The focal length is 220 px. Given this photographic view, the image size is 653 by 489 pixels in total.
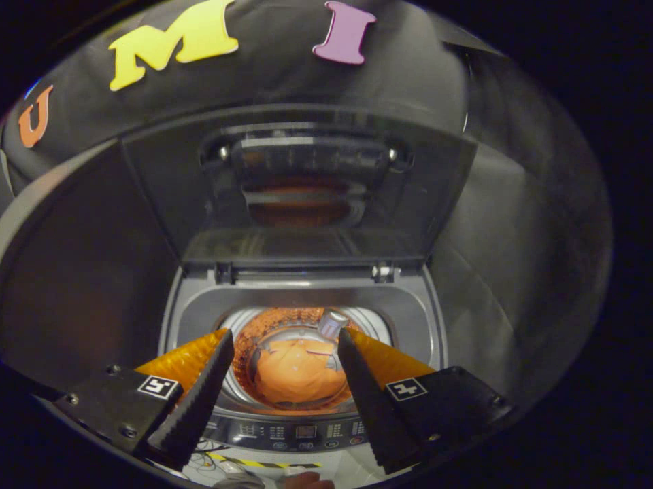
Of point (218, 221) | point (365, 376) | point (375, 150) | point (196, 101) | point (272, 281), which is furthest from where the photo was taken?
point (196, 101)

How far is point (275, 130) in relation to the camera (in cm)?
15.1

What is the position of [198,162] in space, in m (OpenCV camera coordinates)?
(-0.112, -0.087, 0.160)

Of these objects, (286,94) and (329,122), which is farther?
(286,94)

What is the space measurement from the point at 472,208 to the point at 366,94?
0.443 metres

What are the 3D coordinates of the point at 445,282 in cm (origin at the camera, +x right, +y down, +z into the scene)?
(39.0, 13.7, 62.4)

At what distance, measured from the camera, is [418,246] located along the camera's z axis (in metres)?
0.279

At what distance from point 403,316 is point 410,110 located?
562mm

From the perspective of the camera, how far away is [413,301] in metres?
0.281

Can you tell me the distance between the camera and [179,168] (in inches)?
6.26

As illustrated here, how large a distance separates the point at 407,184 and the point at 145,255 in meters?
0.353

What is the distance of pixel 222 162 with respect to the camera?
0.165 metres

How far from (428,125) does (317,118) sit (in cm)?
10.7

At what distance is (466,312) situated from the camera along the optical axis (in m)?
0.558

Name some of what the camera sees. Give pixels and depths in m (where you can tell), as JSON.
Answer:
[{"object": "orange clothes", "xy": [296, 377]}, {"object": "washing machine", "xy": [415, 319], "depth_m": 0.275}, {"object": "lid", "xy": [299, 193], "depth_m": 0.204}, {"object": "drum", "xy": [258, 326]}]

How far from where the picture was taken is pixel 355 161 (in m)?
0.184

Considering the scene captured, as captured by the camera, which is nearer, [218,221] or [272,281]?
[218,221]

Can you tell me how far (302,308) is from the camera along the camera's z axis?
0.311 meters
